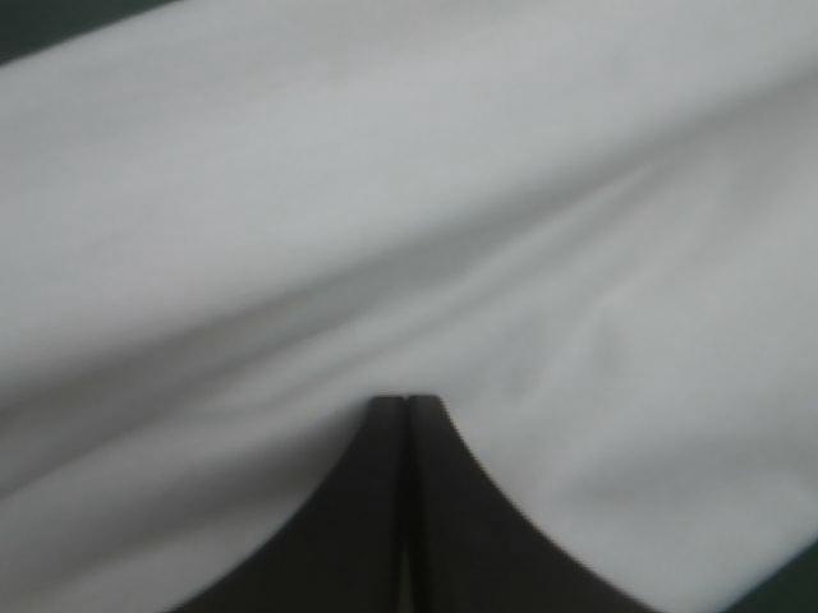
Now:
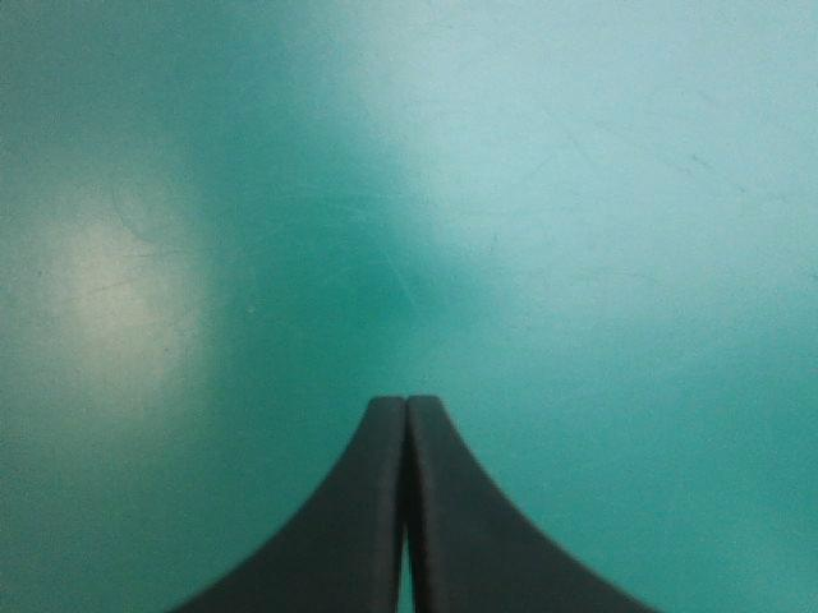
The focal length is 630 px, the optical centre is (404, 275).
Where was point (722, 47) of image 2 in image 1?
out of view
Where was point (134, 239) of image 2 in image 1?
out of view
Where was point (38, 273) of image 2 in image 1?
out of view
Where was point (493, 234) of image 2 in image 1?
out of view
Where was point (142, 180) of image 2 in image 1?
out of view
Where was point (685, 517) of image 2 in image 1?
out of view
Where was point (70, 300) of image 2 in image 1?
out of view
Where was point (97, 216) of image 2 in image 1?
out of view
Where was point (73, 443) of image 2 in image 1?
out of view
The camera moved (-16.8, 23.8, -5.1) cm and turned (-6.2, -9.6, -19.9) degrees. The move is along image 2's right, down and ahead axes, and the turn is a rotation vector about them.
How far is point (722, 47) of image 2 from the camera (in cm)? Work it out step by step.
Match in image 1: out of view, so can't triangulate
Depth ≈ 20.3 cm
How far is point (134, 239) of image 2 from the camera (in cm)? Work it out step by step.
Match in image 1: out of view, so can't triangulate
Depth ≈ 20.3 cm
